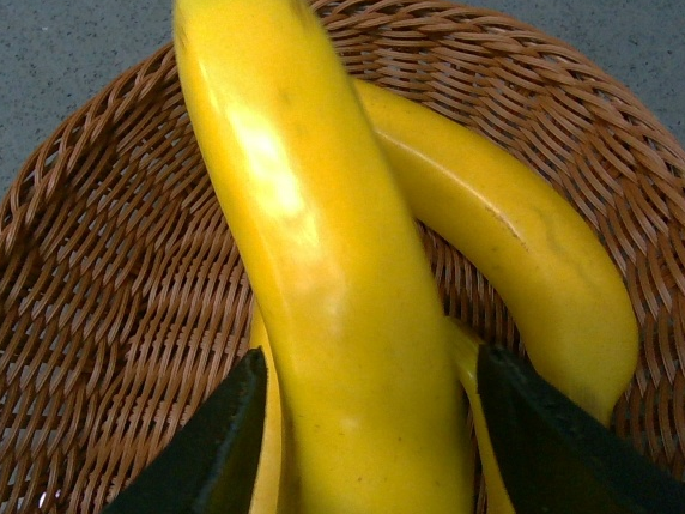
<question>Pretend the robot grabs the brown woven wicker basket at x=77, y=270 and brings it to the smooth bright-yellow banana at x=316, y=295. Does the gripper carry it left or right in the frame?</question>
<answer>Right</answer>
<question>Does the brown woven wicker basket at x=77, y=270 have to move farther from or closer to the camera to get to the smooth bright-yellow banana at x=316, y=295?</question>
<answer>Closer</answer>
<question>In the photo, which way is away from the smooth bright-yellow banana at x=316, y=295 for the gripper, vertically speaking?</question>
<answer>Down</answer>
